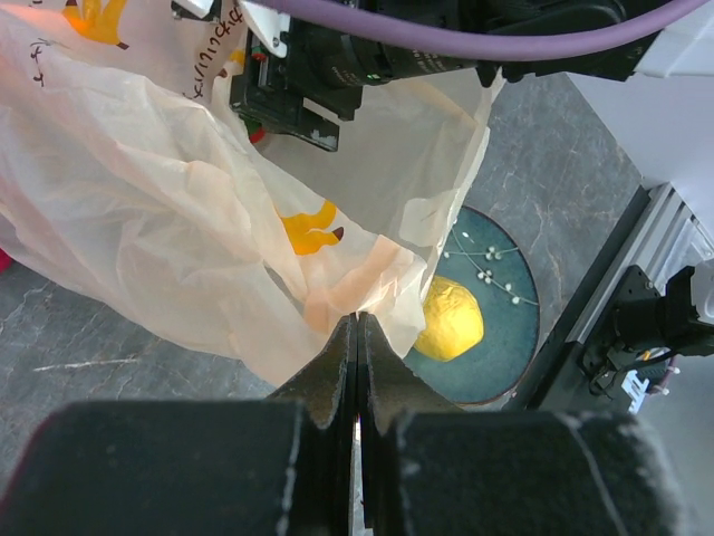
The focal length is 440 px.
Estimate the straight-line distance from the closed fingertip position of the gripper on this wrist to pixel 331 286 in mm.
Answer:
20

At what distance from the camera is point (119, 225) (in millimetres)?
190

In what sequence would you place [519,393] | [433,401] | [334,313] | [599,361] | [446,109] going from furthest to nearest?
[599,361] → [519,393] → [446,109] → [334,313] → [433,401]

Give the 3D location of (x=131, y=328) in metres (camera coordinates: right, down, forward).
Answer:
(-0.182, 0.046, 0.340)

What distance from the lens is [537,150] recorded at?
0.60 m

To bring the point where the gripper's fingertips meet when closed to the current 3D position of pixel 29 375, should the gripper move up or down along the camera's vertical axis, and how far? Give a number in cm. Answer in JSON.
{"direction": "down", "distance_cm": 5.7}

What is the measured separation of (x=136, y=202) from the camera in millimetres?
186

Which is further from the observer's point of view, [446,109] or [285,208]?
[446,109]

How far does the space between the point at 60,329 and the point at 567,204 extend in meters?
0.59

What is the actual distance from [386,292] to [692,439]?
0.67 metres

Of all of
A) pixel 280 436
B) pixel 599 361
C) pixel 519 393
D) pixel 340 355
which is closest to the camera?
pixel 280 436

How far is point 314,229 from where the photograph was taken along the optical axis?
172 millimetres

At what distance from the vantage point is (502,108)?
0.59m

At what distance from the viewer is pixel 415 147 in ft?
1.12

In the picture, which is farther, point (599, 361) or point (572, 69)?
point (599, 361)

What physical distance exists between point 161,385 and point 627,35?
36.4 cm

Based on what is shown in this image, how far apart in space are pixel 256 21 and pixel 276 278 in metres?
0.15

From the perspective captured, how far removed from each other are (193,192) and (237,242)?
2.5cm

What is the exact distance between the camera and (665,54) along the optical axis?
7.95 inches

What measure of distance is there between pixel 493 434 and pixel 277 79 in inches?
10.37

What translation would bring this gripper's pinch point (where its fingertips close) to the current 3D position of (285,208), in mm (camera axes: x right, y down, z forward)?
(-29, -43, 24)

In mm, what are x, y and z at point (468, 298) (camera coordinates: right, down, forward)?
(93, 26, 389)

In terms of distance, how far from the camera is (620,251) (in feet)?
2.09

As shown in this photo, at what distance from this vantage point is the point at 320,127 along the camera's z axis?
313 millimetres

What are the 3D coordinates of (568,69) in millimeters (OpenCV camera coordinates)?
(100, -97, 210)

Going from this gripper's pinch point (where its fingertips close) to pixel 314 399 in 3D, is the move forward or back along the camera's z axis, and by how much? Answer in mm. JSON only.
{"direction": "back", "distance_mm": 69}

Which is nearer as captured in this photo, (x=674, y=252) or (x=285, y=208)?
(x=285, y=208)
